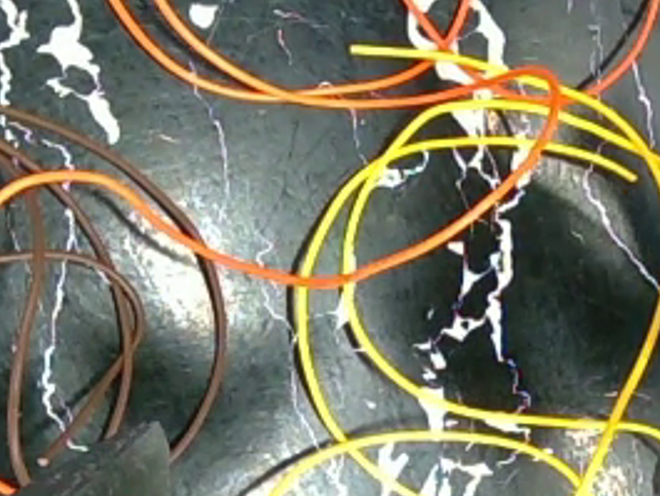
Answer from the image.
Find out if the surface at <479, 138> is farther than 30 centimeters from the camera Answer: No
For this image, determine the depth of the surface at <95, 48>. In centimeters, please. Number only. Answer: 22.5
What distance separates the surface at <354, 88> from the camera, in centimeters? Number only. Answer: 23.9
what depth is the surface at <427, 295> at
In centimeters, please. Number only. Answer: 24.8
